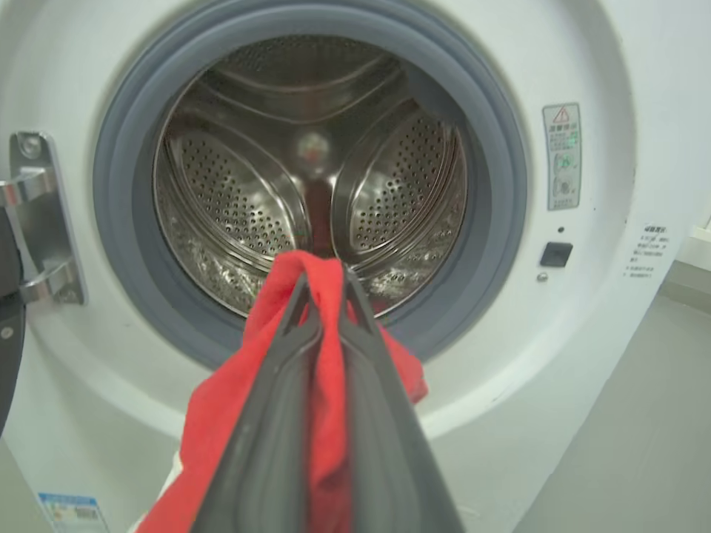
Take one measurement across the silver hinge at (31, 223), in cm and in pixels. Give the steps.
True size ≈ 12.4 cm
Edges: (13, 134), (48, 299)
Size in pixels = √((48 − 13)² + (299 − 134)²) = 169 px
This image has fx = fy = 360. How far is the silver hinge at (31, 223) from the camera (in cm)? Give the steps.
Distance = focal length × true size ÷ size in pixels = 360 × 12.4 ÷ 169 = 26.4 cm
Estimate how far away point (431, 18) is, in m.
0.231
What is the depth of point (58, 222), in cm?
27.9
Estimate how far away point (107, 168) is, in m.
0.265
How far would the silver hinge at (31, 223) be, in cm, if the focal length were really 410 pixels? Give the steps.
Distance = focal length × true size ÷ size in pixels = 410 × 12.4 ÷ 169 = 30.1 cm
